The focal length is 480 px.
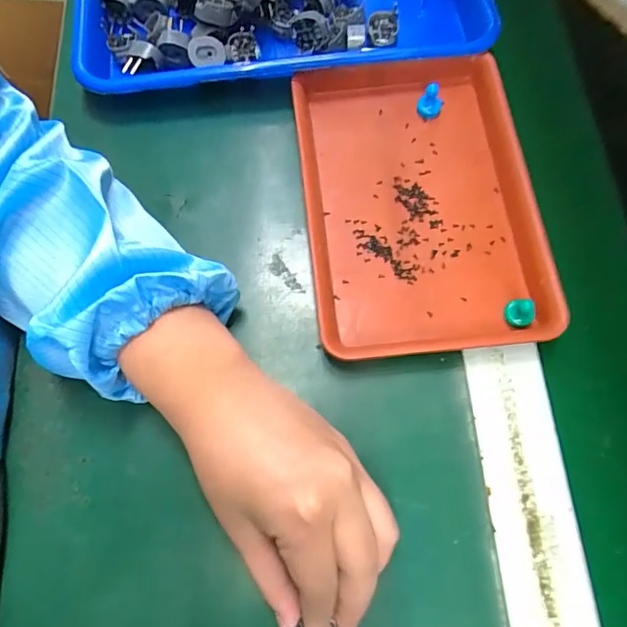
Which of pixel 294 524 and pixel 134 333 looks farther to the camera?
pixel 134 333

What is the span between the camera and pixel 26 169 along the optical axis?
0.25 metres

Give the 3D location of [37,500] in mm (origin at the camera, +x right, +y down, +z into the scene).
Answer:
(-169, 114, 290)

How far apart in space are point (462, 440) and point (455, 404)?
0.075 ft

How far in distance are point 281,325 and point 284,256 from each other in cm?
5.2

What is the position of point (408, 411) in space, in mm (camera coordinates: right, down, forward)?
(61, 63, 306)

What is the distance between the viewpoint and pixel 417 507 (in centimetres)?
28.8

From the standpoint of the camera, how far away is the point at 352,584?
0.24 meters

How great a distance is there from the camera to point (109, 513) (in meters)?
0.29

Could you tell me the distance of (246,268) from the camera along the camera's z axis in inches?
13.28

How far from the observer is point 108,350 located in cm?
26.0

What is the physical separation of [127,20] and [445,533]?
1.507ft

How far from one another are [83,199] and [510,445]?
290 mm

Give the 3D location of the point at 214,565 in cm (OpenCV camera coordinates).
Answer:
(-5.8, 14.8, 27.9)

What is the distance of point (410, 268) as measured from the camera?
33.3 centimetres

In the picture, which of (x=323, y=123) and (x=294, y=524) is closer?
(x=294, y=524)

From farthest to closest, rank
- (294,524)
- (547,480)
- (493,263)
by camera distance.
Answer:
1. (493,263)
2. (547,480)
3. (294,524)

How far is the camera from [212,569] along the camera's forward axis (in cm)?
27.8

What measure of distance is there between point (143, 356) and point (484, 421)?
0.21 meters

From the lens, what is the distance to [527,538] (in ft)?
0.91

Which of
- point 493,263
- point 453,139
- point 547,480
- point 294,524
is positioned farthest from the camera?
point 453,139

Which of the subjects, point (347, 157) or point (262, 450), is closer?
point (262, 450)

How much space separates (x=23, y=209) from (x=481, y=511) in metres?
0.32
